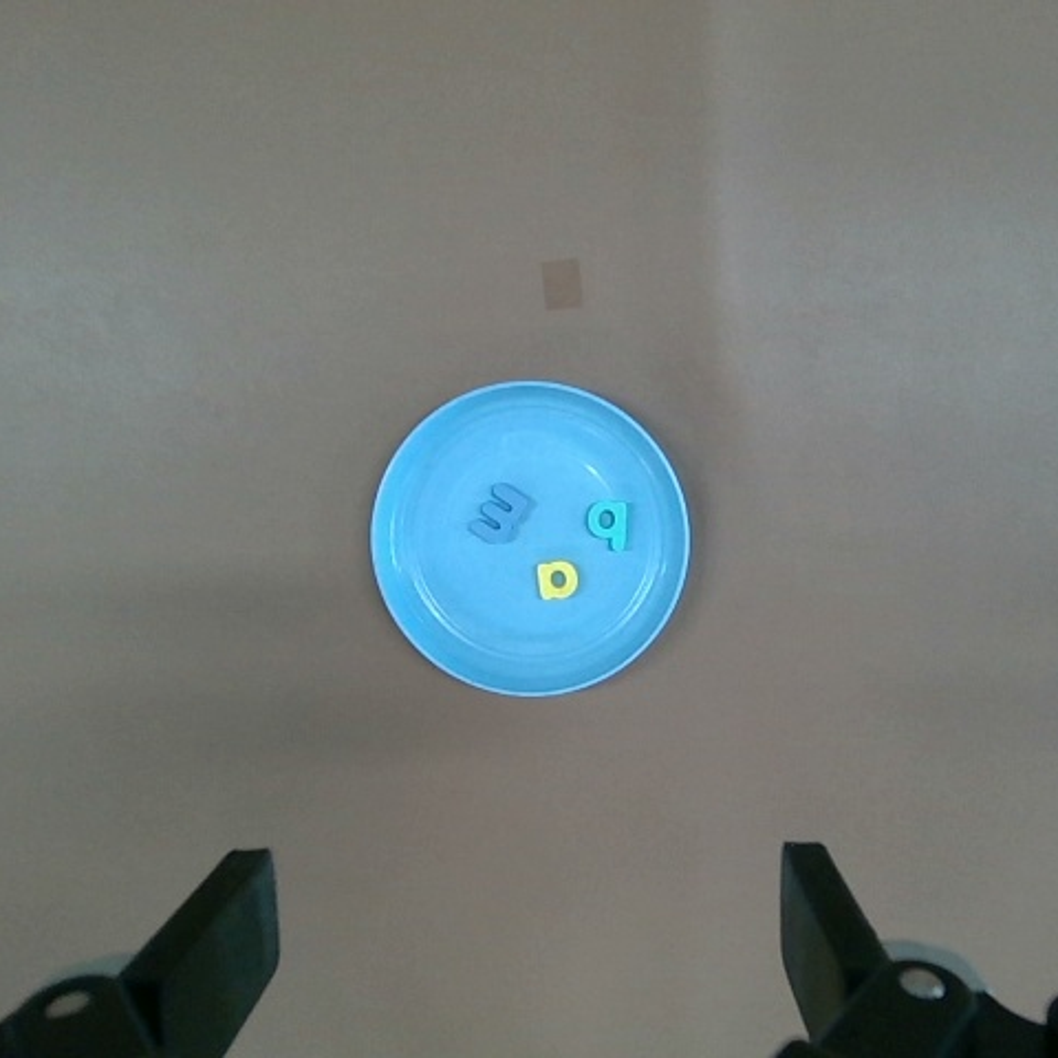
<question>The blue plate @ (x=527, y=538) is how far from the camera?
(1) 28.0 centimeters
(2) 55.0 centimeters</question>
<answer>(2) 55.0 centimeters</answer>
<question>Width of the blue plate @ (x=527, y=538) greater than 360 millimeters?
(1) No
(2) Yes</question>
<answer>(1) No</answer>
